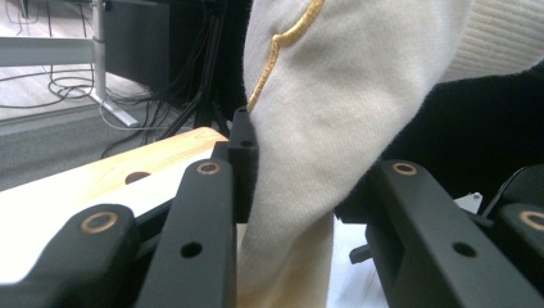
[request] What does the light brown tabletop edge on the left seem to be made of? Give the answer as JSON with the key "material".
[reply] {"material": "wood"}
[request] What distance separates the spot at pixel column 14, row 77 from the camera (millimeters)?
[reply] 1770
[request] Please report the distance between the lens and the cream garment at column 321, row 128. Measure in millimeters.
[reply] 73
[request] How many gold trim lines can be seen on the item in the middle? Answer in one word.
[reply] One
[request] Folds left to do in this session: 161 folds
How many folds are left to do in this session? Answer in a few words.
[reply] 161 folds
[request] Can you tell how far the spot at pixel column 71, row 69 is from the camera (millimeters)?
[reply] 2000
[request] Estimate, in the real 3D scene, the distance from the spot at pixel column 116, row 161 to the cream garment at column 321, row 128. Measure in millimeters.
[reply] 533
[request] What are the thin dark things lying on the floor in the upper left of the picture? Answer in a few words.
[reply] Cables
